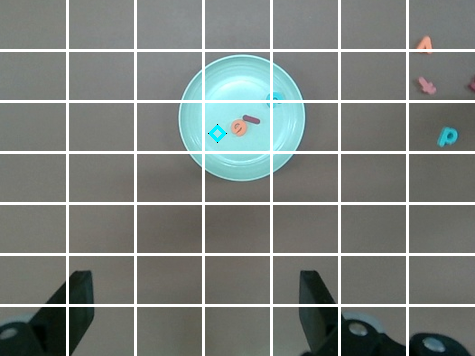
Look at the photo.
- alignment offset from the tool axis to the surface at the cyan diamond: right: 0.6 centimetres, up: 4.7 centimetres
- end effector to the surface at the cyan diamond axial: 41.1 centimetres
